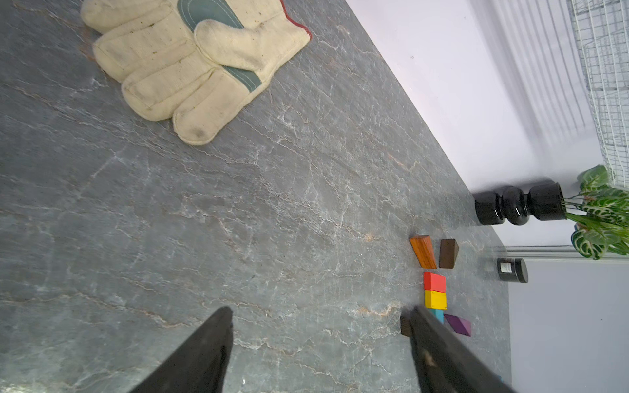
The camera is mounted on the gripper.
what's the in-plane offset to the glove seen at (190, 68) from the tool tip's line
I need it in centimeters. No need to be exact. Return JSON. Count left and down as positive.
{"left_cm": 13, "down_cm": -9}
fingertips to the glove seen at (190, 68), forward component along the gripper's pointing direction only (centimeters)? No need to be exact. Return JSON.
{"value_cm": 19}
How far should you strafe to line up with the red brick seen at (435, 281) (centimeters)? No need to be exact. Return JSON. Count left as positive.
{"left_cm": -23}
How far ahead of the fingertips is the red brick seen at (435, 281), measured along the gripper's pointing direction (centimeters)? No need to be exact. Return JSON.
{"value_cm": 25}
